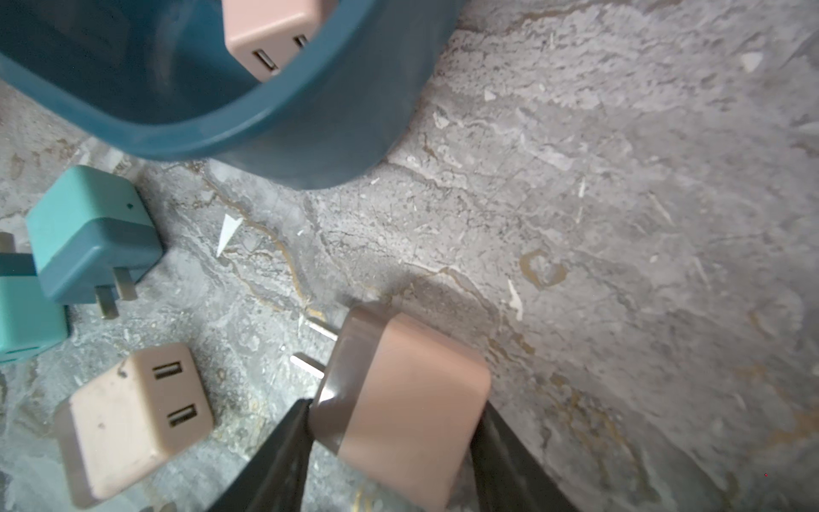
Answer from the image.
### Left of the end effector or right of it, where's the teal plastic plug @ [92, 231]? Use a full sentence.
The side of the gripper that the teal plastic plug @ [92, 231] is on is the left.

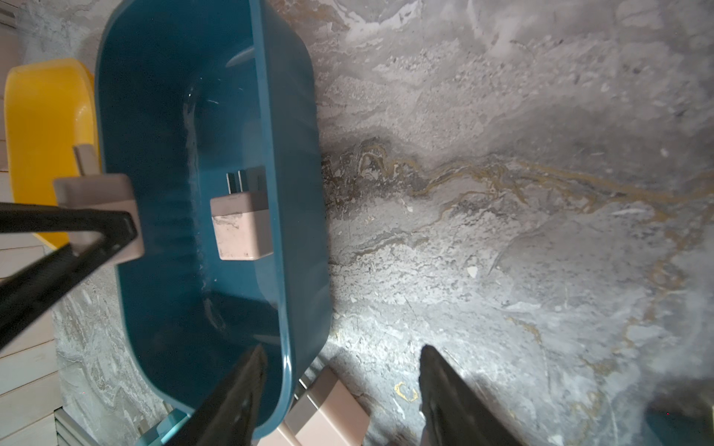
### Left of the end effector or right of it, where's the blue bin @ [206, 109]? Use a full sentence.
The side of the gripper that the blue bin is on is the left.

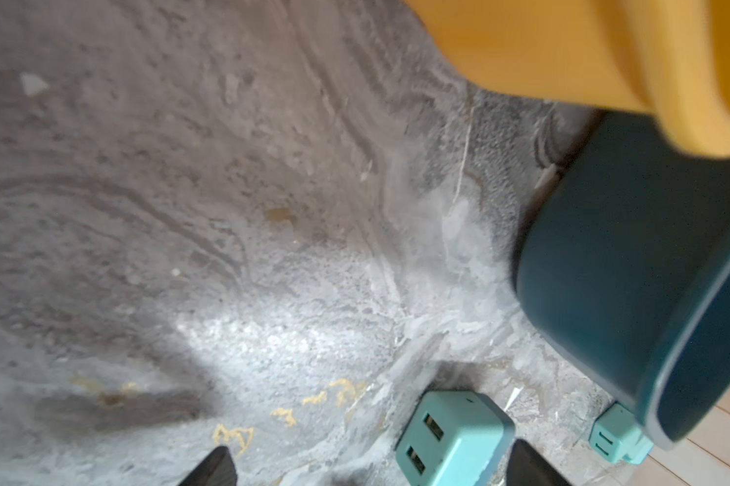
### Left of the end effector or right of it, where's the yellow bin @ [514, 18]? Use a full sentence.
The side of the gripper that the yellow bin is on is the right.

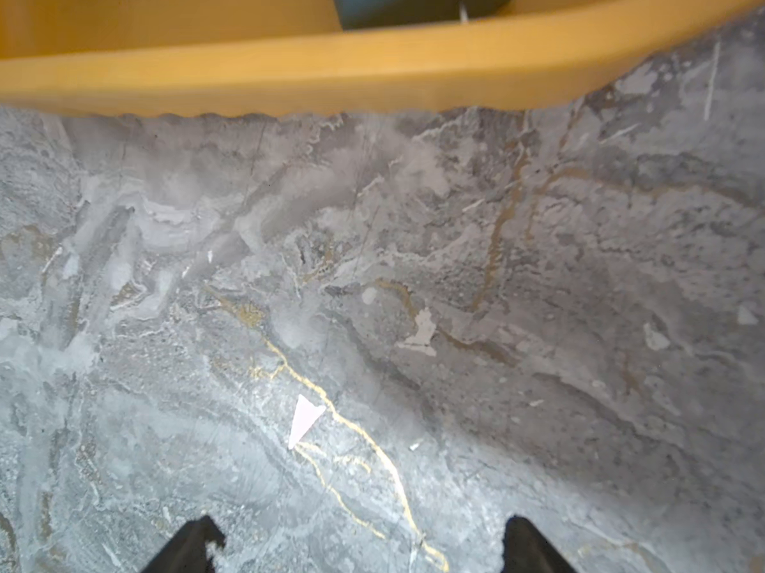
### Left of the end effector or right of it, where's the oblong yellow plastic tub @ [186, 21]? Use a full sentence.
The side of the gripper that the oblong yellow plastic tub is on is the left.

